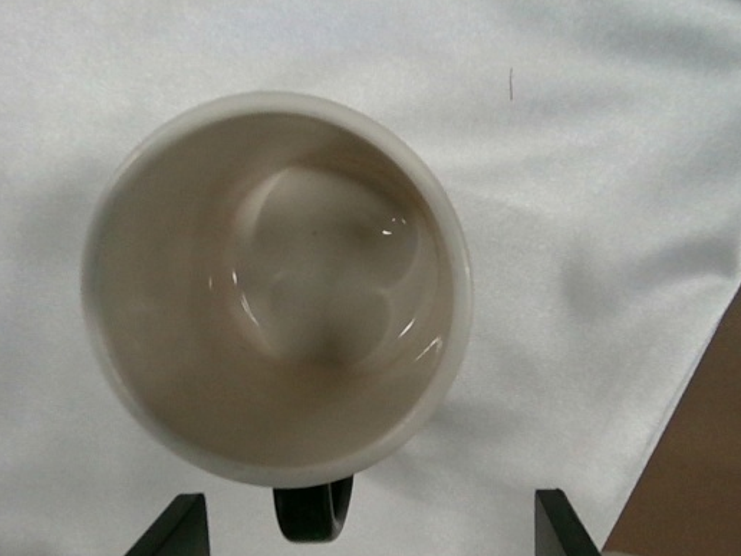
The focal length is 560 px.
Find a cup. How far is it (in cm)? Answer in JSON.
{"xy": [277, 280], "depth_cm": 21.3}
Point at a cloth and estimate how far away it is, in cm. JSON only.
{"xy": [615, 111], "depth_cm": 20.3}
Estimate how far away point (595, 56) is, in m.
0.202
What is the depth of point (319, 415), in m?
0.183
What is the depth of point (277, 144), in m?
0.189
